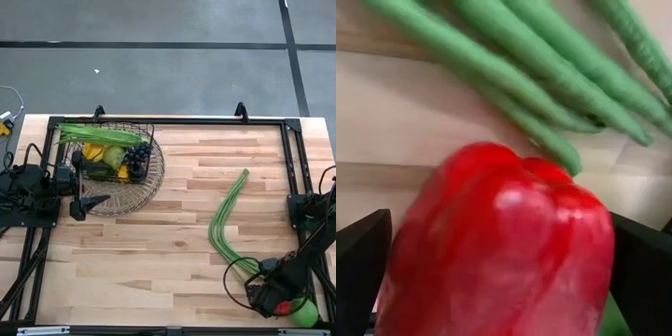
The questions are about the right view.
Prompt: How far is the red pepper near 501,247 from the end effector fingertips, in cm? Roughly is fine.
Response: 4 centimeters

